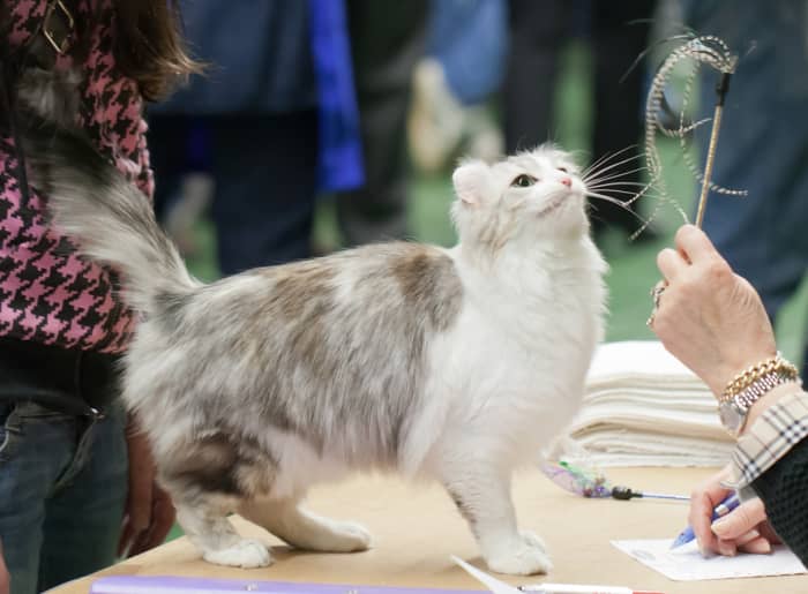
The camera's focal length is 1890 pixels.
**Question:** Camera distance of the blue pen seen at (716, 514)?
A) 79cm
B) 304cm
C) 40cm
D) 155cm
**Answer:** D) 155cm

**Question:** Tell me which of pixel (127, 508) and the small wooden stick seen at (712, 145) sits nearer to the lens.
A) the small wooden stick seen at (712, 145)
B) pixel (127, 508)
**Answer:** A) the small wooden stick seen at (712, 145)

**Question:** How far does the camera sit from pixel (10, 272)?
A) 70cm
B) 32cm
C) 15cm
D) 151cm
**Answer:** D) 151cm

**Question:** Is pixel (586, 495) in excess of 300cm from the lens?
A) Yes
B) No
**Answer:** B) No

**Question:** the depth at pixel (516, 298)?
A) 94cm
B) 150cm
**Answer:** B) 150cm

